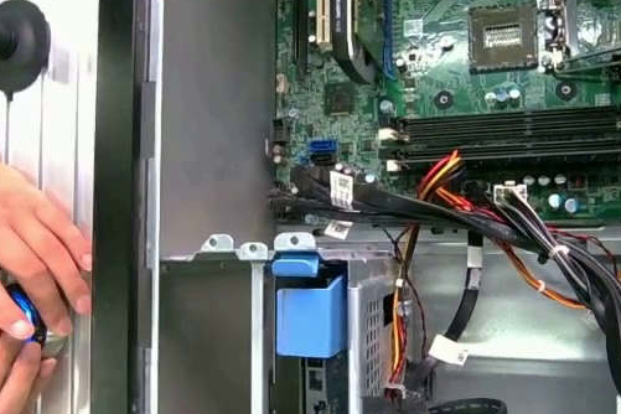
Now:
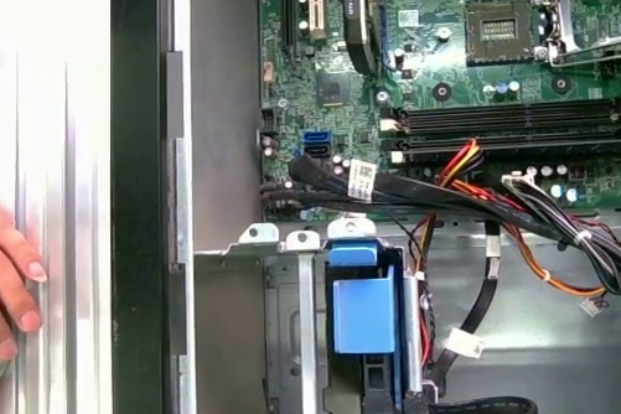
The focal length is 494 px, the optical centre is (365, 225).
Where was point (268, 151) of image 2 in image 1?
[277, 159]
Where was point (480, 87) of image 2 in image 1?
[482, 95]
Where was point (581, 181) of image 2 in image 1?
[583, 191]
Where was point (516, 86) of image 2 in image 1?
[516, 93]
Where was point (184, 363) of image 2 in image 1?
[149, 355]
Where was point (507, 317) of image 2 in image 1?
[505, 326]
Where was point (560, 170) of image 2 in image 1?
[558, 179]
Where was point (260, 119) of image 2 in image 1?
[272, 128]
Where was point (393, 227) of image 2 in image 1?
[379, 233]
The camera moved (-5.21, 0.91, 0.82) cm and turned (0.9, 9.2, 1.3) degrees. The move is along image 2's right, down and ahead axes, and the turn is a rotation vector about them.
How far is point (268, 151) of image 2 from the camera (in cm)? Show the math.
In image 1: (277, 159)
Lens distortion: small
With the camera's turn undone = (277, 159) rotated by (-0.9, -9.2, -1.3) degrees = (191, 167)
Shift in x = 191 - 268 = -77 px
Pixels from centre = 191 - 365 = -174 px
Depth = (focal length * move right - pixels from centre * move ahead) / shift = (494 * (-5.21) - (-174) * 0.82) / (-77) = (-2573.74 - (-142.68)) / (-77) = -2431.06 / (-77) = 31.6 cm
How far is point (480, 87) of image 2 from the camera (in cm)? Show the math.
In image 1: (482, 95)
Lens distortion: small
With the camera's turn undone = (482, 95) rotated by (-0.9, -9.2, -1.3) degrees = (398, 105)
Shift in x = 398 - 480 = -82 px
Pixels from centre = 398 - 365 = 33 px
Depth = (focal length * move right - pixels from centre * move ahead) / shift = (494 * (-5.21) - 33 * 0.82) / (-82) = (-2573.74 - 27.06) / (-82) = -2600.8 / (-82) = 31.7 cm
